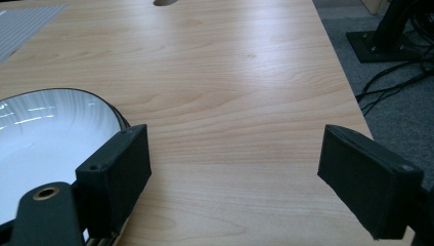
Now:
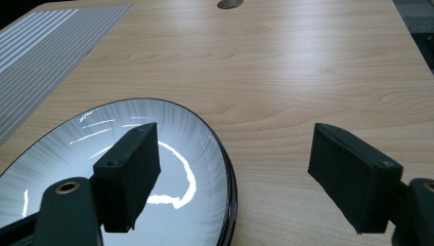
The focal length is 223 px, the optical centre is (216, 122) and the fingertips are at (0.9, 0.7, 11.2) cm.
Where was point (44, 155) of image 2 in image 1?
out of view
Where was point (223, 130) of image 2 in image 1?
[146, 118]
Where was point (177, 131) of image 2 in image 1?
[89, 120]
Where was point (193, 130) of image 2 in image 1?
[102, 118]
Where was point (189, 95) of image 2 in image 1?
[116, 88]
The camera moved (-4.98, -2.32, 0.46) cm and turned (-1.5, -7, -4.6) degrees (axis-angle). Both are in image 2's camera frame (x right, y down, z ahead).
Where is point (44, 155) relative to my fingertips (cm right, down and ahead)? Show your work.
In image 1: out of view, so can't triangulate
Depth ≈ 18.9 cm
Right of the camera = (x - centre x) × depth / focal length = (44 - 216) × 18.9 / 223 = -14.6 cm
Down from the camera = (y - centre y) × depth / focal length = (155 - 122) × 18.9 / 223 = 2.8 cm
From the fingertips = (right, down, depth) - fingertips = (-14.6, 2.8, 18.9) - (0.9, 0.7, 11.2) = (-15.5, 2.1, 7.7) cm
Is that point where the fingertips would close? no
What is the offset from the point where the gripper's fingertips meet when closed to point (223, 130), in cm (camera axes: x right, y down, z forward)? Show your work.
In image 1: (146, 118)
Lens distortion: small
Without the rotation = (146, 118) rotated by (1.5, 7, 4.6) degrees = (176, 108)
Disparity in x = 176 - 223 = -47 px
Pixels from centre = 176 - 216 = -40 px
Depth = (focal length × move right - pixels from centre × move ahead) / disparity = (223 × (-4.98) - (-40) × 0.46) / (-47) = (-1110.54 - (-18.4)) / (-47) = -1092.14 / (-47) = 23.2 cm
Right of the camera = (x - centre x) × depth / focal length = (223 - 216) × 23.2 / 223 = 0.7 cm
Down from the camera = (y - centre y) × depth / focal length = (130 - 122) × 23.2 / 223 = 0.8 cm
From the fingertips = (right, down, depth) - fingertips = (0.7, 0.8, 23.2) - (0.9, 0.7, 11.2) = (-0.2, 0.1, 12.0) cm
Is that point where the fingertips would close? no
